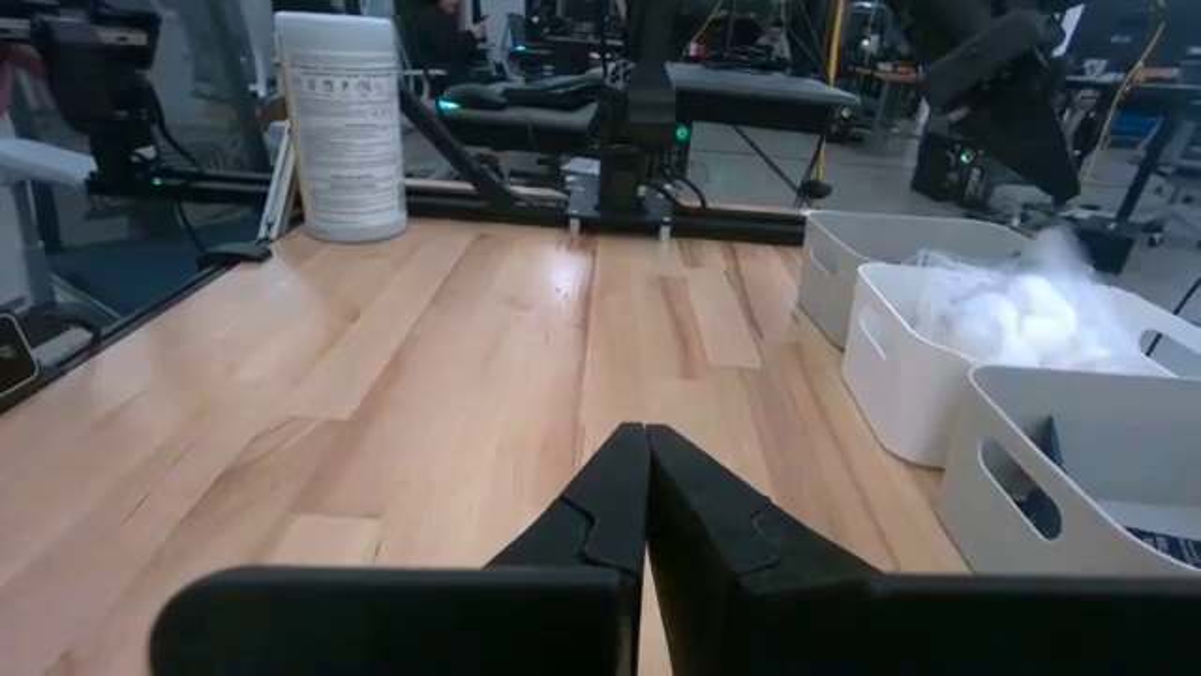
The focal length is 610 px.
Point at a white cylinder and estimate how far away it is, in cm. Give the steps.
Location: (340, 62)
Opposite edges: (291, 128), (398, 122)
Apparent size = sqrt((398 - 291)^2 + (128 - 122)^2) = 107 px
Actual size: about 10.1 cm
Depth = focal length * actual size / apparent size = 610 * 10.1 / 107 = 57.6 cm
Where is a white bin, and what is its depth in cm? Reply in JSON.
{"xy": [986, 246], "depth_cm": 56.4}
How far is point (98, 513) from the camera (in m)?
0.288
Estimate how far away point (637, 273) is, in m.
0.614
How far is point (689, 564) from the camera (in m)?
0.074
